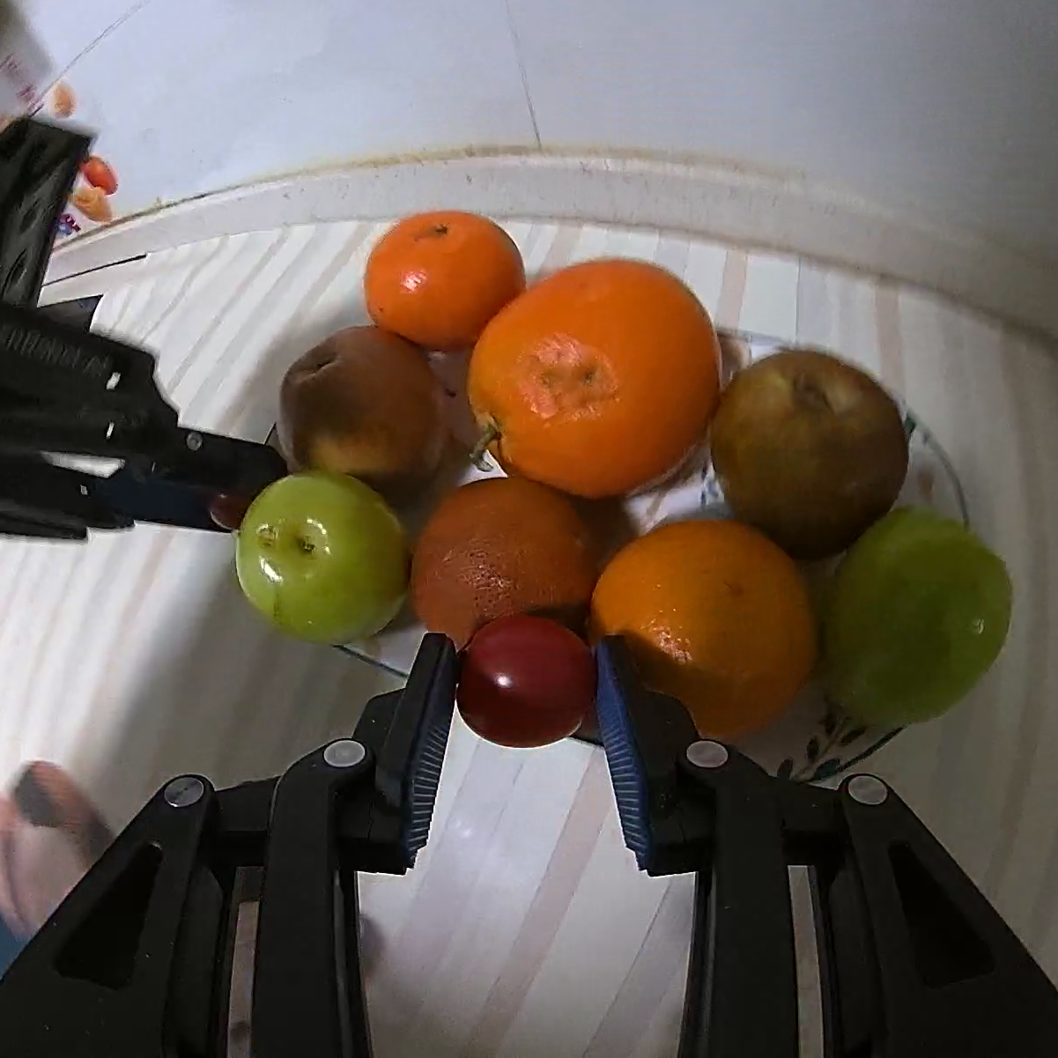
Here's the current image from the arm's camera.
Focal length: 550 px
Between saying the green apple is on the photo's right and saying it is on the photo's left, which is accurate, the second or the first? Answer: The second.
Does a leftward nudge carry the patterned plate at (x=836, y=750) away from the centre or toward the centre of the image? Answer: Toward the centre.
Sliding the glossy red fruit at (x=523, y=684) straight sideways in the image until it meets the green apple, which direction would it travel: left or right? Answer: Left.
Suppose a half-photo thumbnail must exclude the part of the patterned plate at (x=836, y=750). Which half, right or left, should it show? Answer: Left.
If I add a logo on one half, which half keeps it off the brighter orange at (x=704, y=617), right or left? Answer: Left.
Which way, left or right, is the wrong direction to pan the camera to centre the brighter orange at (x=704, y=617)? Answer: Left.
